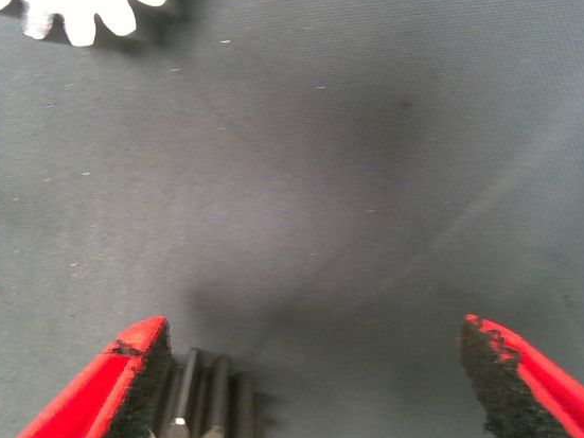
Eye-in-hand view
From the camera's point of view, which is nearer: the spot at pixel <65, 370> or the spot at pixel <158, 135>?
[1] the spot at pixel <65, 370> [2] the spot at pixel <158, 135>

2

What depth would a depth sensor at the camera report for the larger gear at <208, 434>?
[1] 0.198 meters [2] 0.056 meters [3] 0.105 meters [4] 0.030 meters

3

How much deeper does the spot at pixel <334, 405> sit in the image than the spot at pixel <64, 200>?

0.030 meters

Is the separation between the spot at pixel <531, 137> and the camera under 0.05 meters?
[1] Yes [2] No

2

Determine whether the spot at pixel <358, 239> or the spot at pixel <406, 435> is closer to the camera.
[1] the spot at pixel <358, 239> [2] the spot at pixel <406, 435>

1

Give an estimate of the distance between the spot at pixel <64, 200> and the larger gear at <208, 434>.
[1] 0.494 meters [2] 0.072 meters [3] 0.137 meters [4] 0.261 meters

2

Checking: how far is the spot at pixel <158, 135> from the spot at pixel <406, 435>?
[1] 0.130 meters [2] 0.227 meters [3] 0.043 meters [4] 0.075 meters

1

